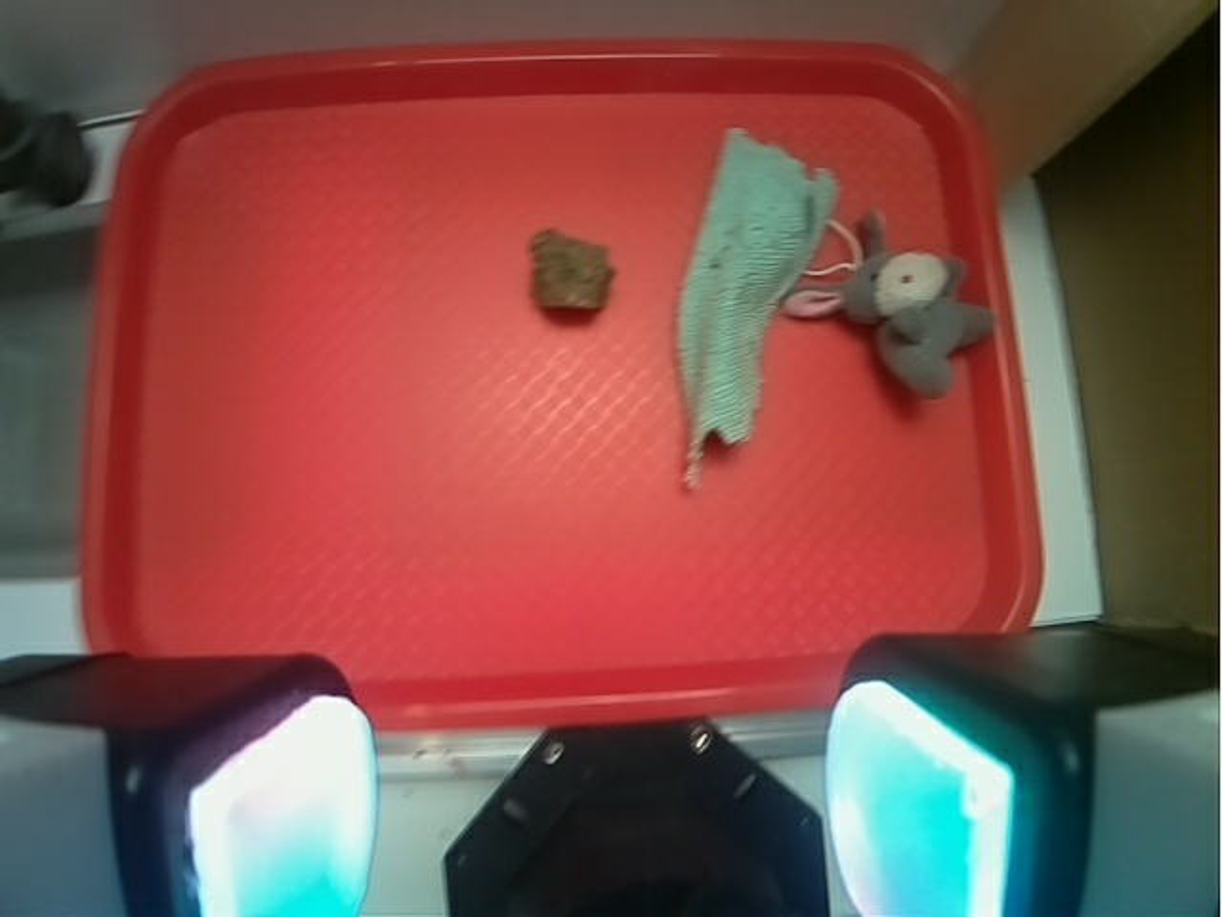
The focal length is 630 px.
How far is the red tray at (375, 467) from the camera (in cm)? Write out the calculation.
True size ≈ 39.8 cm
Edges: (91, 397), (1019, 370)
Apparent size = √((1019 − 91)² + (397 − 370)²) = 928 px
Distance from the camera = focal length × true size ÷ apparent size = 630 × 39.8 ÷ 928 = 27.0 cm
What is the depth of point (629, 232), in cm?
28.1
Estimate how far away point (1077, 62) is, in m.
0.207
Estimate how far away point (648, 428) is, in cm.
27.2
